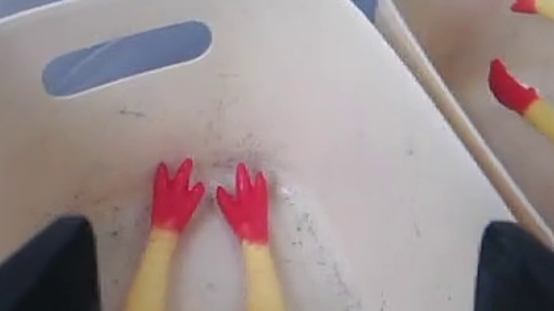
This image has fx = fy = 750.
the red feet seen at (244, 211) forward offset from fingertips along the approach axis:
236 mm
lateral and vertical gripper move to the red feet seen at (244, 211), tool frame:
left 21 mm, then down 132 mm
